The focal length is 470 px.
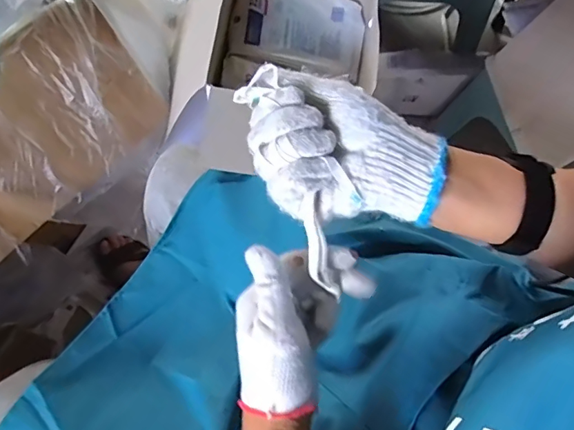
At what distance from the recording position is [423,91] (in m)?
1.079

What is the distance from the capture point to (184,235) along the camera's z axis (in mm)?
542

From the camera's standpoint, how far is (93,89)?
58.9 centimetres

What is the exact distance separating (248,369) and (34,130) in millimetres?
422

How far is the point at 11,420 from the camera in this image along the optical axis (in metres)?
0.434

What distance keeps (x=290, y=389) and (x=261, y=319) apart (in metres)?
0.048

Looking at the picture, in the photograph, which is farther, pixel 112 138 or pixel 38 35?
pixel 112 138

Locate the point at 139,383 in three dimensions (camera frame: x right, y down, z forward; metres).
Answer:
(-0.146, 0.167, 0.478)

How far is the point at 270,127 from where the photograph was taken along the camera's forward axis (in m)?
0.323

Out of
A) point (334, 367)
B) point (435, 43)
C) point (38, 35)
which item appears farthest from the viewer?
point (435, 43)

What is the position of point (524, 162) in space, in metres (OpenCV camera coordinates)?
(0.175, -0.039, 0.349)

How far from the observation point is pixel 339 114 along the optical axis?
32.5 centimetres

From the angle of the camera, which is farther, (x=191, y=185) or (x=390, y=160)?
(x=191, y=185)

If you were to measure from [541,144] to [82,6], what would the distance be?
731 mm

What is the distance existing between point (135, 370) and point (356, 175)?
320 mm

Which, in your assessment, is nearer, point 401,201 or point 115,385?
point 401,201

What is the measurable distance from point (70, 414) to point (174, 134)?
40.7 centimetres

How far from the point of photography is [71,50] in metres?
0.567

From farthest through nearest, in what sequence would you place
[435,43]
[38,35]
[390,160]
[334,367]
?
[435,43]
[38,35]
[334,367]
[390,160]

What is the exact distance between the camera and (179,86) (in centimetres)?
68.5

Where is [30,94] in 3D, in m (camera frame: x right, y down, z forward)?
(-0.302, -0.142, 0.552)

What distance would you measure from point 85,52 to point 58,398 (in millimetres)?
394

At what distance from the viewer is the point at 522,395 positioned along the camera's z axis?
0.784 ft
